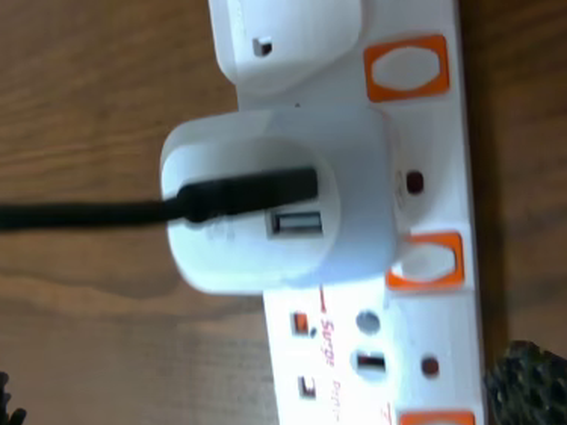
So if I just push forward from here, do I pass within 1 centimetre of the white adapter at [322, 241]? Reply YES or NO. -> NO
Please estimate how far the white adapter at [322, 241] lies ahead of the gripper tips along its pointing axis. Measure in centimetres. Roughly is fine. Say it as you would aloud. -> three centimetres
